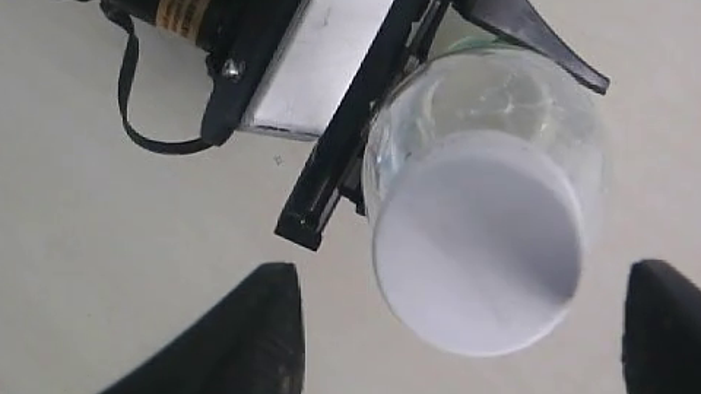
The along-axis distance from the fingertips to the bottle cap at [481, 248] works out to 1.9 cm.
